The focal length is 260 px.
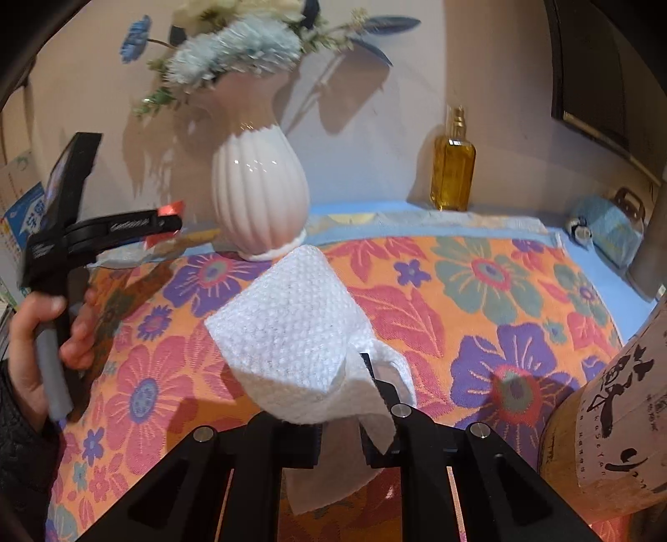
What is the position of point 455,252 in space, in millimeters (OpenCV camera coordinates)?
(108, -39, 214)

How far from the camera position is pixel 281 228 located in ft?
0.696

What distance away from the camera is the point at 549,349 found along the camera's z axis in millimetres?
138

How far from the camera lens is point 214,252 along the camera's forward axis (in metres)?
0.256

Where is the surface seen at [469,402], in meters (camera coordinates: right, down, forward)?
(0.077, 0.062, 0.125)

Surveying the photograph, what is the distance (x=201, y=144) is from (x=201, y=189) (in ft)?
0.220

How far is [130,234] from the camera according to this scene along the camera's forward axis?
0.135 meters

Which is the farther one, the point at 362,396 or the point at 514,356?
the point at 514,356

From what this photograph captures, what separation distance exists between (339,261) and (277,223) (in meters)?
0.063

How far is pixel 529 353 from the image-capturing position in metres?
0.140

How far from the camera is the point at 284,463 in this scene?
68mm

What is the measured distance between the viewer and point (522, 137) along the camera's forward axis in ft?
0.759

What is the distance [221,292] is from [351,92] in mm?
254

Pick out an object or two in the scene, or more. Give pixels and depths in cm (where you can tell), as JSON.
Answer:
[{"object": "printed cylindrical container", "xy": [613, 417]}, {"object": "ribbed white vase", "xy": [259, 188], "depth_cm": 18.4}, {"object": "blue pouch", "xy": [609, 229]}, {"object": "amber glass bottle", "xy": [452, 167]}, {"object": "red packet", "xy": [171, 207]}, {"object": "crumpled white paper towel", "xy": [292, 334]}]

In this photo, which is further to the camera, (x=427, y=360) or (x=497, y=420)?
(x=427, y=360)

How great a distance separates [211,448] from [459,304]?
0.582 feet

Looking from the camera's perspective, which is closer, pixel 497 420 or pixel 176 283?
pixel 497 420

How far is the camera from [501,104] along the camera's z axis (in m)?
0.205
